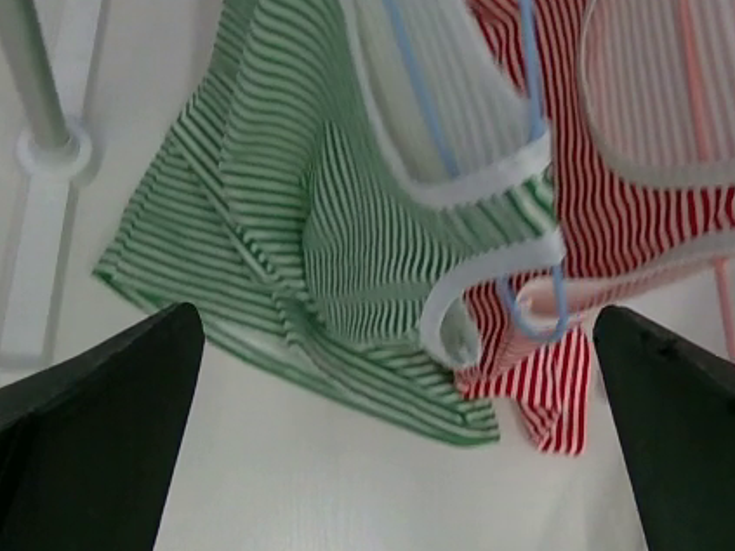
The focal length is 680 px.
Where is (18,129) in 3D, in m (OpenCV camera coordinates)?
(-0.287, -0.121, 0.568)

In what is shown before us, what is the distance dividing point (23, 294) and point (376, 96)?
326 millimetres

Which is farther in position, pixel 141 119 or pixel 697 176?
pixel 141 119

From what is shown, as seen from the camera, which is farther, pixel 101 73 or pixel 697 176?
pixel 101 73

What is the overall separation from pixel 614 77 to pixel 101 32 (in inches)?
17.72

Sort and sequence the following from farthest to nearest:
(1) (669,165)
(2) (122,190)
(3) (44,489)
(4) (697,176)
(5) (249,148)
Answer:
(2) (122,190) → (5) (249,148) → (1) (669,165) → (4) (697,176) → (3) (44,489)

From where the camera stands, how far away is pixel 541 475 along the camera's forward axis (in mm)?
587

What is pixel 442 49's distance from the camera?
294 millimetres

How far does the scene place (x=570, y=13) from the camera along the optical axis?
444mm

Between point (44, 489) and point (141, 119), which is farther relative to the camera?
point (141, 119)

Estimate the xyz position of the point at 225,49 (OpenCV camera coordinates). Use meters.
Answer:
(-0.104, -0.165, 0.492)

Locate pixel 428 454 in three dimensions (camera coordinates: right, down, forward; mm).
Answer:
(51, 149, 571)

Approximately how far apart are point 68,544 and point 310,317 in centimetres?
46.7

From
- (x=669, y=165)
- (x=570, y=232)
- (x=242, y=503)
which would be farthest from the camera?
(x=242, y=503)

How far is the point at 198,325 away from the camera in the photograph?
0.154 metres

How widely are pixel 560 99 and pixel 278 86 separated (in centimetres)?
19.0

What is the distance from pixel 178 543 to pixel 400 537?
6.65 inches

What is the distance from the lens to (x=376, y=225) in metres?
0.408

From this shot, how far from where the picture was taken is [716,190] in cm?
30.7

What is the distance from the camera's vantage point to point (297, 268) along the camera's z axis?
1.747ft

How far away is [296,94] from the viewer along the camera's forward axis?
438 mm

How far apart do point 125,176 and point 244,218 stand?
0.136m

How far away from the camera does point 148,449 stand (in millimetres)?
123
